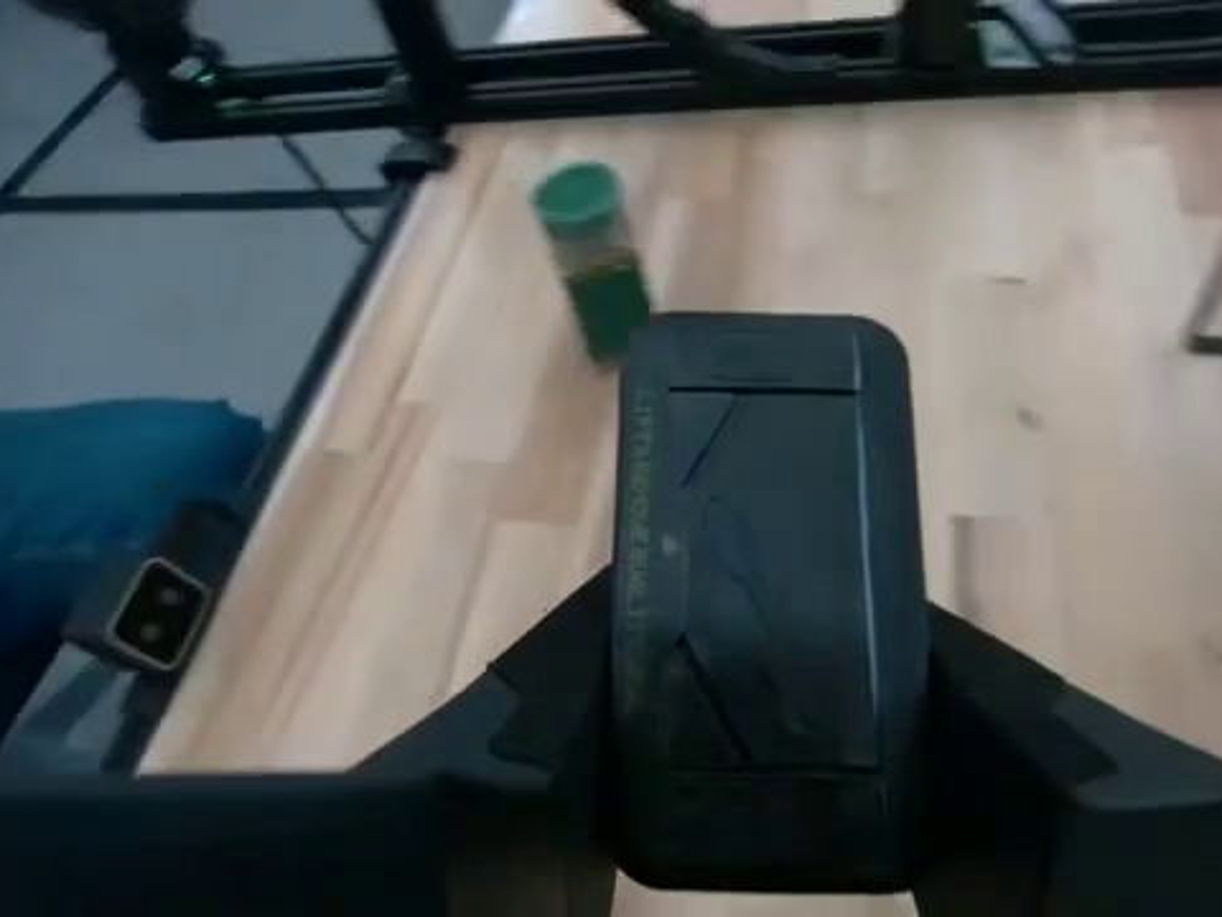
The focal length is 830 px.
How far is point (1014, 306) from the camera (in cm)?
45.3
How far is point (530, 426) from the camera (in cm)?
46.1
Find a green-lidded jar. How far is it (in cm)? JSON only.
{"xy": [581, 192], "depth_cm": 39.8}
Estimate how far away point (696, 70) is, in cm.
59.1
